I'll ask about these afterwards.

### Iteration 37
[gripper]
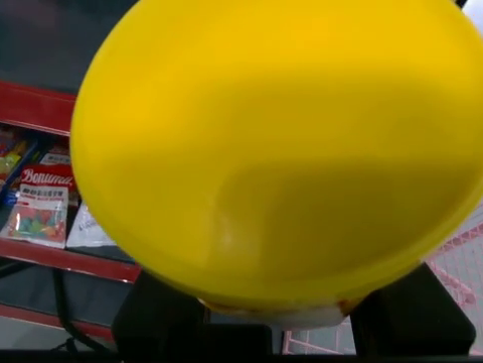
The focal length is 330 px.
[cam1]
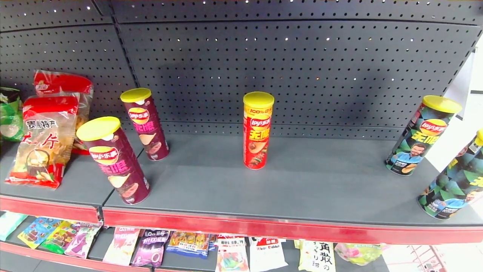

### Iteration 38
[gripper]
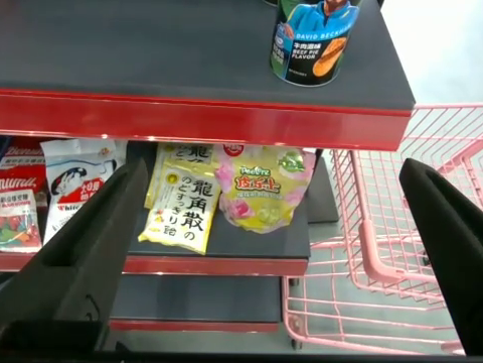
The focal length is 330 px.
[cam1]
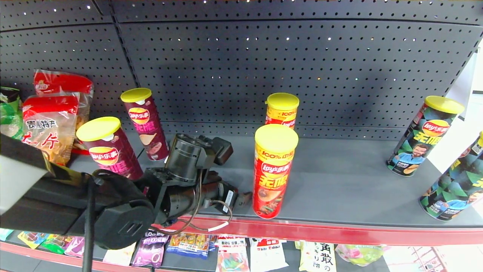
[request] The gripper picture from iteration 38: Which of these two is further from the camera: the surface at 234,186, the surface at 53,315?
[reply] surface at 234,186
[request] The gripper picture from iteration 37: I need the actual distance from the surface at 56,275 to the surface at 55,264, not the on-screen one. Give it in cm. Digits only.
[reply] 39.8
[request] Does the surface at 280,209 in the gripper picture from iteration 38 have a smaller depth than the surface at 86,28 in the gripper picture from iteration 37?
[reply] no
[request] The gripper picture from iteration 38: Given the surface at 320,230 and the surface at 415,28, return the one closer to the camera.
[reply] surface at 320,230
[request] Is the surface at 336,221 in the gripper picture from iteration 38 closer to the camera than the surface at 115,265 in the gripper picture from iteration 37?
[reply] no
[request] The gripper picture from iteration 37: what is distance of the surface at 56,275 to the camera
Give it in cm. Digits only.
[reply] 100.7
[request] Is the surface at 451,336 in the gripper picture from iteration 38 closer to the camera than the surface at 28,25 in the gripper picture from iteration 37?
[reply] no
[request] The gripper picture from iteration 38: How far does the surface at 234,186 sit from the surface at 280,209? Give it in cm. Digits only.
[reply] 9.9
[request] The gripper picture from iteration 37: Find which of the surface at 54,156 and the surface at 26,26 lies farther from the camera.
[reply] surface at 54,156
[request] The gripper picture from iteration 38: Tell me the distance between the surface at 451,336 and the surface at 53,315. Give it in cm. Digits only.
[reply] 127.9
